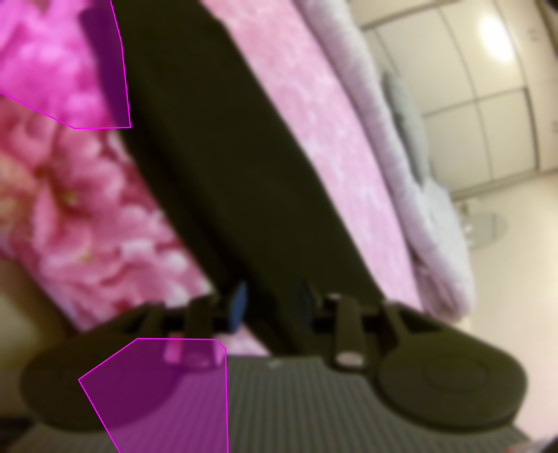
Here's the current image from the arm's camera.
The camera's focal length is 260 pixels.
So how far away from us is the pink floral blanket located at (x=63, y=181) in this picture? 0.095 m
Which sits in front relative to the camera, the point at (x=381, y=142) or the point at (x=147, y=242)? The point at (x=147, y=242)
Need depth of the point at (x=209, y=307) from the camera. 0.093 m
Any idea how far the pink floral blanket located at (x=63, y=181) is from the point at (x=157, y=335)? 0.090 m
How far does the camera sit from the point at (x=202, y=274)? 0.150 m
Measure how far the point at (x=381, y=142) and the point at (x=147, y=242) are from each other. 0.817 m
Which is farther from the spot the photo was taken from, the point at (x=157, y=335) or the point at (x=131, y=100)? The point at (x=131, y=100)
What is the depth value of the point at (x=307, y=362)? 0.061 m
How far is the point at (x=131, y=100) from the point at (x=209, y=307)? 0.121 m
